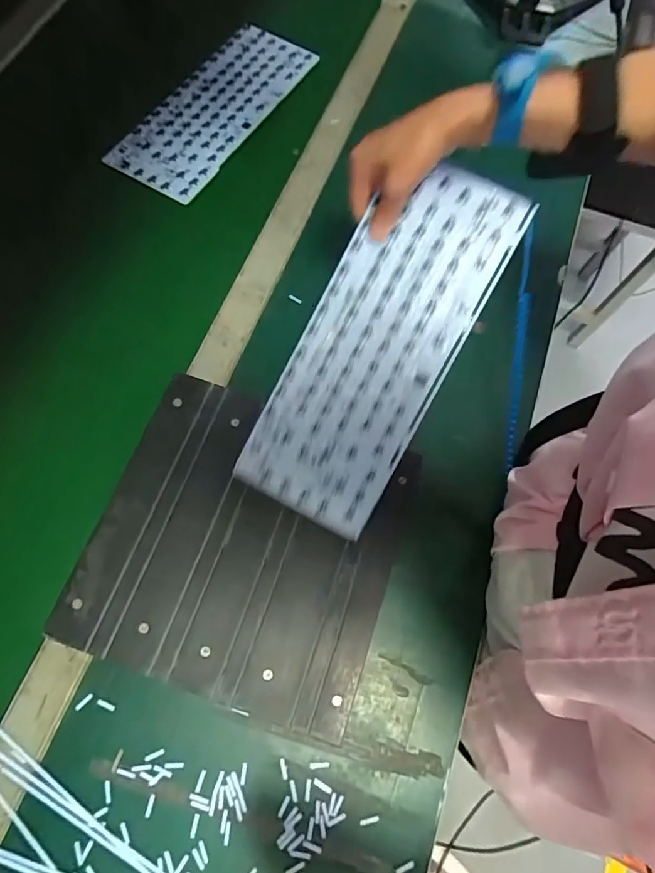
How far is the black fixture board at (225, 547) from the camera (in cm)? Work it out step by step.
Edges: (100, 518), (378, 616)
Physical size ≈ 25.5 cm
Size in pixels = √((378 − 100)² + (616 − 518)²) = 295 px
Focal length ≈ 490 px
Distance = focal length × physical size / size in pixels = 490 × 25.5 / 295 = 42.4 cm
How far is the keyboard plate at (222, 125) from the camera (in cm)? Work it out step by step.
Edges: (280, 37), (142, 184)
Physical size ≈ 25.7 cm
Size in pixels = √((280 − 142)² + (184 − 37)²) = 202 px
Distance = focal length × physical size / size in pixels = 490 × 25.7 / 202 = 62.3 cm
